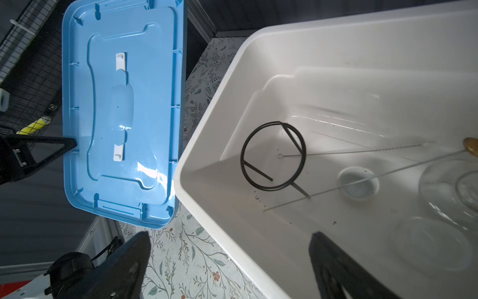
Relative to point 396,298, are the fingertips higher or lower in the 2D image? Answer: higher
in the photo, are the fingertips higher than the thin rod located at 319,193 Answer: no
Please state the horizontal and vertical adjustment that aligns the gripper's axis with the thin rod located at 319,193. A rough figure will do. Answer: right by 6 inches / down by 4 inches
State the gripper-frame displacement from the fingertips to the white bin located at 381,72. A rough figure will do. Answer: right by 6 inches / up by 3 inches / forward by 5 inches
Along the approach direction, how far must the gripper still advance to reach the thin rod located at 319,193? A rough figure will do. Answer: 6 inches
